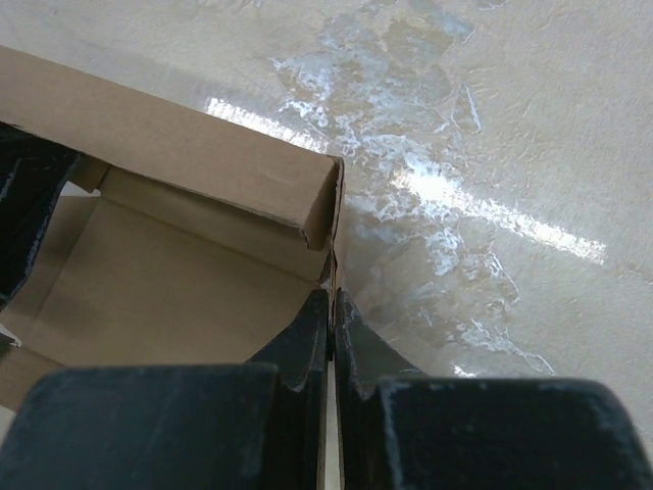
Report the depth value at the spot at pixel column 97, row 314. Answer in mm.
188 millimetres

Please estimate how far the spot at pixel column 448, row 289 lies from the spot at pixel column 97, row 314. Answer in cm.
16.6 centimetres

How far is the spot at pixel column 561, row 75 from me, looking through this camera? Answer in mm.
174 millimetres

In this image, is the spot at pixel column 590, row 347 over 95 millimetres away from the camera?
yes

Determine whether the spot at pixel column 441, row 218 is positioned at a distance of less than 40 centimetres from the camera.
yes

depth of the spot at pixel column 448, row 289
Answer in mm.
186 millimetres

